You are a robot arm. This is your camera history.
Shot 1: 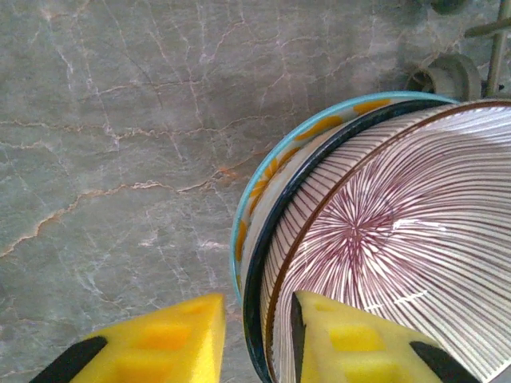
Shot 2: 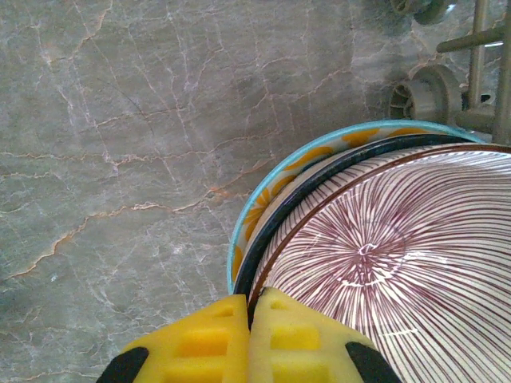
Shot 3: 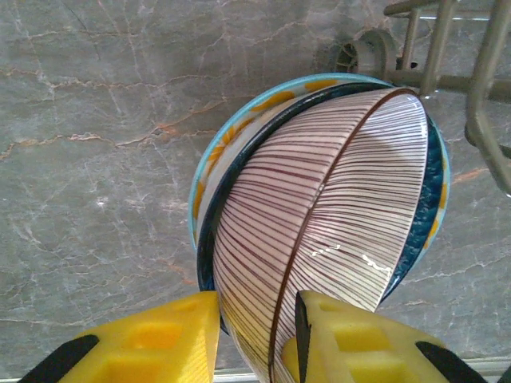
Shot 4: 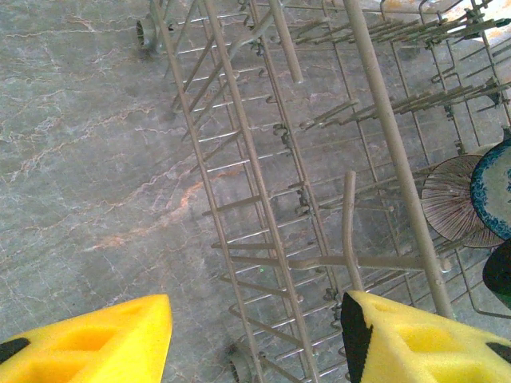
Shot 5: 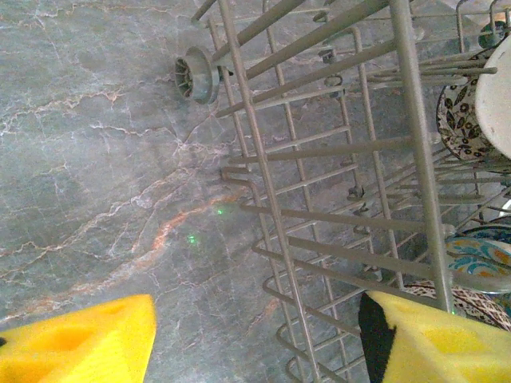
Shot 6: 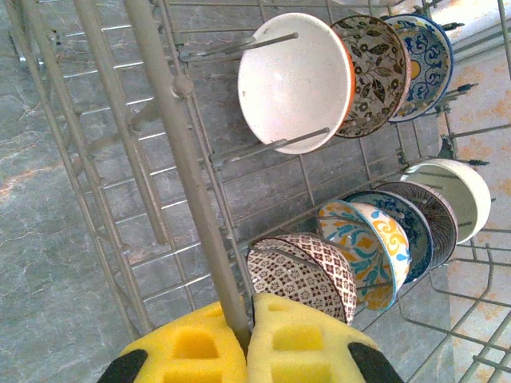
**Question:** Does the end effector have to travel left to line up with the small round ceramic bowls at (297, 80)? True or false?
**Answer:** false

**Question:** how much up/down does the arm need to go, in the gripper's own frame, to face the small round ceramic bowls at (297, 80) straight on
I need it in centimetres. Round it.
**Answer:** up 4

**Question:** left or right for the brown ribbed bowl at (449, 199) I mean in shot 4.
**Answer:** right

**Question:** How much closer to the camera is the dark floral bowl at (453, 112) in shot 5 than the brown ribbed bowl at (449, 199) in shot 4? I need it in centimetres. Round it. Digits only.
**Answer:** 8

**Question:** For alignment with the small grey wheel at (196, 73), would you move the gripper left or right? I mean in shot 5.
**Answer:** left

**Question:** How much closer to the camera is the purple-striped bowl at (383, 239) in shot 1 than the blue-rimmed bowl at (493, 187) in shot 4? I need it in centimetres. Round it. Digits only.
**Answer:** 19

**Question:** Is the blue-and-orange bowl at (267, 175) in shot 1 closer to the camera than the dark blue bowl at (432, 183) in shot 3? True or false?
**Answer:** true

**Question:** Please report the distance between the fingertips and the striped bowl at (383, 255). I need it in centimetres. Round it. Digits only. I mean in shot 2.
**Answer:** 7

